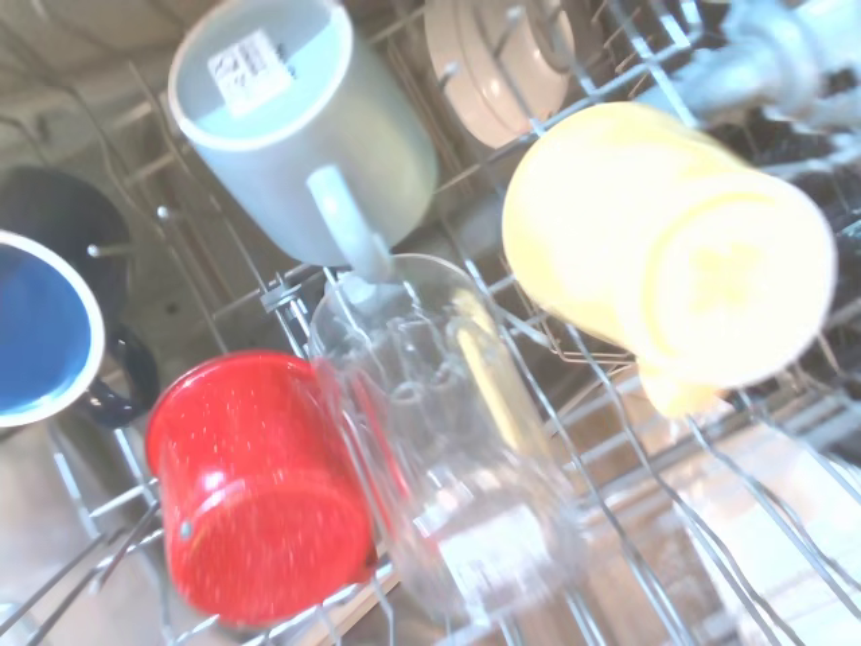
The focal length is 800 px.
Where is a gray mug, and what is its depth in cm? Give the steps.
Position in the image: (288, 80)
Opposite edges: (230, 192), (390, 76)
Apparent size = sqrt((390 - 230)^2 + (192 - 76)^2) = 198 px
True size ≈ 7.8 cm
Distance from the camera = focal length * true size / apparent size = 800 * 7.8 / 198 = 31.5 cm
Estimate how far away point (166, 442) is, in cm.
33.7
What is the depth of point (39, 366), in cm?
31.1
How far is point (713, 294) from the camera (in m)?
0.292
